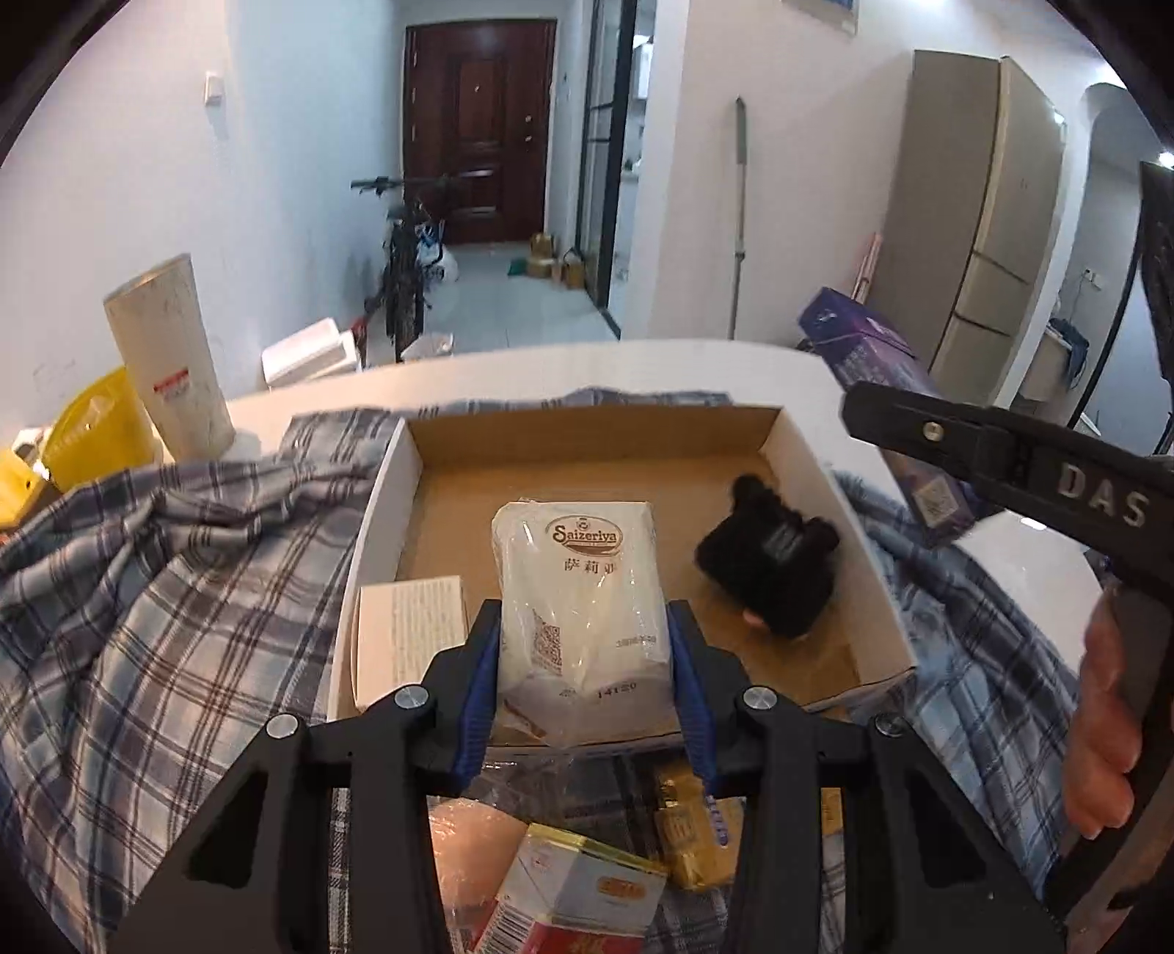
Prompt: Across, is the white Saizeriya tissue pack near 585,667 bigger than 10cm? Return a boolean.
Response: False

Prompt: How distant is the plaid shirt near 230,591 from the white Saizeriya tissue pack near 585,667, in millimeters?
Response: Going straight from the white Saizeriya tissue pack near 585,667 to the plaid shirt near 230,591 covers 229mm.

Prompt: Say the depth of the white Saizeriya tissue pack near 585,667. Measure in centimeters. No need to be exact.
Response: In this image, the depth of the white Saizeriya tissue pack near 585,667 is roughly 10cm.

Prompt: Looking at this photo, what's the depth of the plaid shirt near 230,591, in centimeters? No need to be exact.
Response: The camera is separated from the plaid shirt near 230,591 by 20cm.

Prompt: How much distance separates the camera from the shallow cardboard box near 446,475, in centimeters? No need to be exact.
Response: The estimated depth of the shallow cardboard box near 446,475 from the camera is 27cm.

